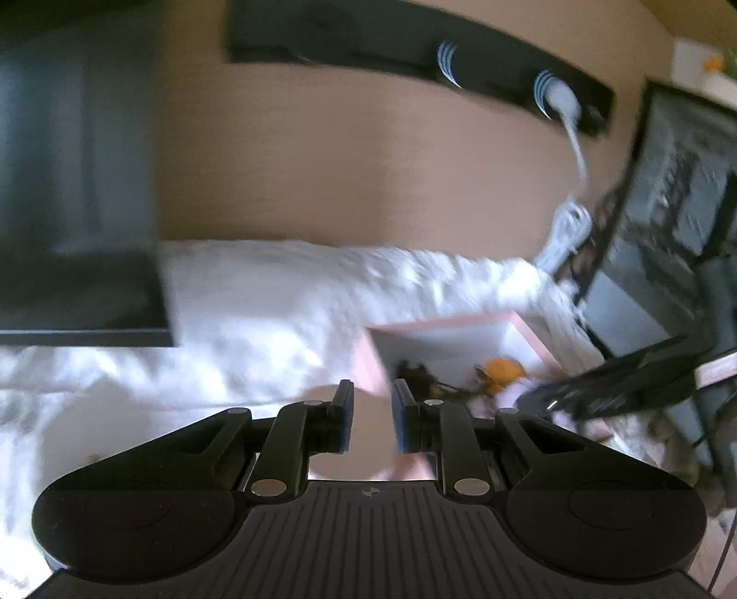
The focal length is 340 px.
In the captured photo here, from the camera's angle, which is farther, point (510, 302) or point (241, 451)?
point (510, 302)

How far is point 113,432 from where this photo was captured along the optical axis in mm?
235

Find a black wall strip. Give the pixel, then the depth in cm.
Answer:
[414,50], 27.1 cm

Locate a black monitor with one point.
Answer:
(78, 184)

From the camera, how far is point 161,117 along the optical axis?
25.4cm

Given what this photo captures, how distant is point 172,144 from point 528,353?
1.477 feet

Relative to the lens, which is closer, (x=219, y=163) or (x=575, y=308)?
(x=219, y=163)

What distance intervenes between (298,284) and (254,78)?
217 millimetres

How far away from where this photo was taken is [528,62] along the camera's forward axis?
0.29 m

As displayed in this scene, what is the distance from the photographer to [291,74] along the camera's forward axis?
0.885 feet

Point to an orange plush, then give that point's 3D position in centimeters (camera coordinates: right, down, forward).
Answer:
(502, 371), at (14.9, 7.6, 36.8)

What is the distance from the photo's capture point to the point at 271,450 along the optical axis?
70 millimetres

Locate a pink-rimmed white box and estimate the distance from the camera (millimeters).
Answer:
[484,343], 399 millimeters

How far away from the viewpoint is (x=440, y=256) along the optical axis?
44.3cm

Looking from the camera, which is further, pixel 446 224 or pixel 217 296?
pixel 446 224

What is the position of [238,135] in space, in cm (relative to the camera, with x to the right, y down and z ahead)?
(-13.3, -16.9, 29.3)

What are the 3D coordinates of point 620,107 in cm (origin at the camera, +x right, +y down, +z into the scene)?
(38.1, -30.4, 35.5)

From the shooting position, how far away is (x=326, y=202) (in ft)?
1.20

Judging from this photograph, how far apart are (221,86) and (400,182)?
0.728 feet

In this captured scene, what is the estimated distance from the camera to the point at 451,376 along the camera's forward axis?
0.37 meters

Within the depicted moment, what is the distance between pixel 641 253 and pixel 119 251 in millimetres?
590

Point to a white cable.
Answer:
[571, 221]

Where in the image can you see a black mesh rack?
(668, 207)
